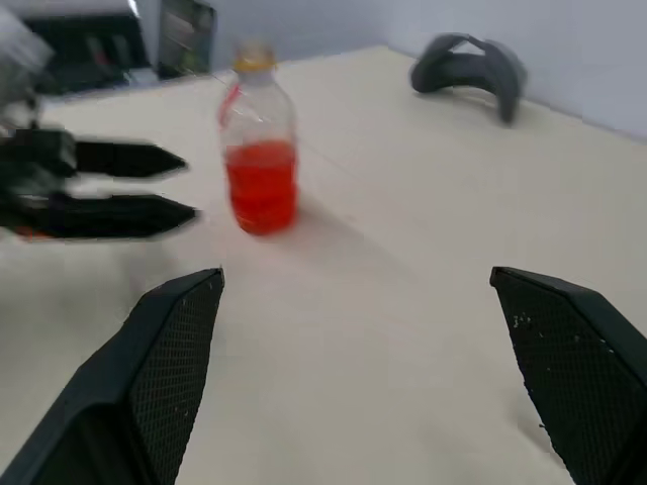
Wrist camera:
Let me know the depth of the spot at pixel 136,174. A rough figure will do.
The z-distance from the camera to the spot at pixel 136,174 is 11 inches.
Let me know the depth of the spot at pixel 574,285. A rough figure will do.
The z-distance from the camera to the spot at pixel 574,285 is 3 inches.
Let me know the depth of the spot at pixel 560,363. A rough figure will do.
The z-distance from the camera to the spot at pixel 560,363 is 3 inches.
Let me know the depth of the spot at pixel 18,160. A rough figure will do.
The z-distance from the camera to the spot at pixel 18,160 is 8 inches.
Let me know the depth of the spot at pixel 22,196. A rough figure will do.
The z-distance from the camera to the spot at pixel 22,196 is 8 inches.
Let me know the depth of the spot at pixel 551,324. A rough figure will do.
The z-distance from the camera to the spot at pixel 551,324 is 3 inches.
